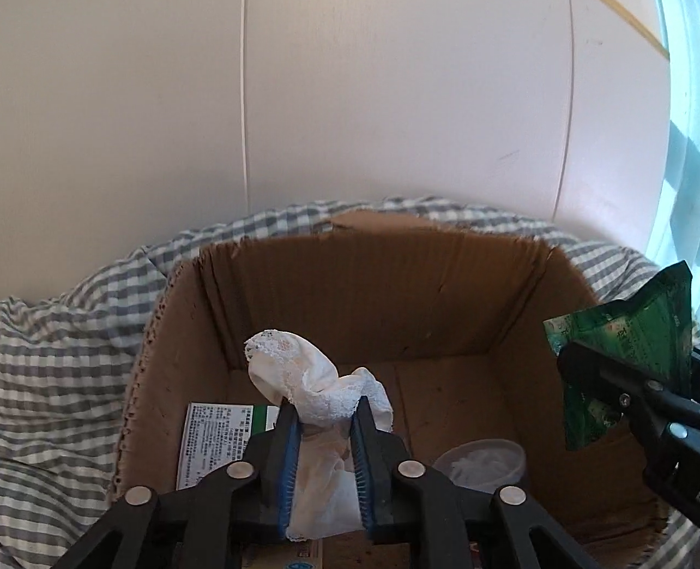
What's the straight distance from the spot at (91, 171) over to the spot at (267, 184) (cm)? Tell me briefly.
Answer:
The estimated distance from the spot at (267, 184) to the spot at (91, 171) is 19.0 cm.
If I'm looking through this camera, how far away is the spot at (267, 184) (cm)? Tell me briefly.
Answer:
The spot at (267, 184) sits 31.0 cm from the camera.
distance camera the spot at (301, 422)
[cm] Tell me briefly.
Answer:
The spot at (301, 422) is at a depth of 10.5 cm.
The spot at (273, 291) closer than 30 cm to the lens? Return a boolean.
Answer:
true
